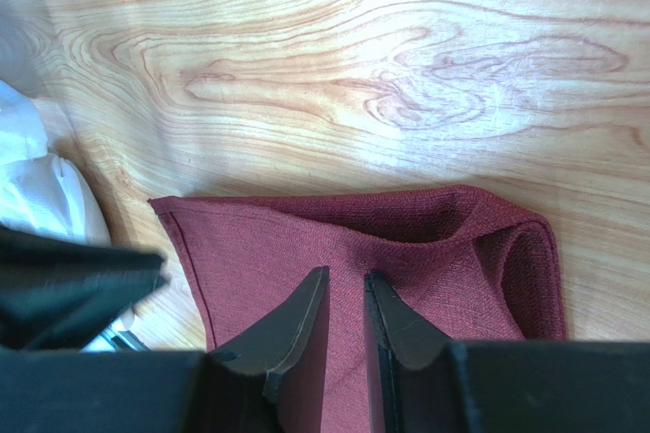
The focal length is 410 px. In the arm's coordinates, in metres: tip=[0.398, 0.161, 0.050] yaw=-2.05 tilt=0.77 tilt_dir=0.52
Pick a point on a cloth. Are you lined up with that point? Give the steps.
Cloth: at (460, 247)
Spot straight below the gripper: (384, 246)
Gap right in the picture ≈ 0.030 m
Gap up in the picture ≈ 0.009 m
Picture right, in the arm's axes = (cos(yaw), sin(yaw)) = (cos(-2.05), sin(-2.05)) = (-0.461, -0.887)
Picture up, in the arm's axes = (-sin(yaw), cos(yaw)) = (0.887, -0.461)
Move = gap right × picture right + gap up × picture up = 0.030 × (-0.461, -0.887) + 0.009 × (0.887, -0.461) = (-0.006, -0.031) m
New position = tip + move = (0.398, 0.161) + (-0.006, -0.031) = (0.392, 0.130) m
Length of the move = √((-0.006)² + (-0.031)²) = 0.032 m
Lined up (within 0.02 m)? 0.032 ≥ 0.02, so no
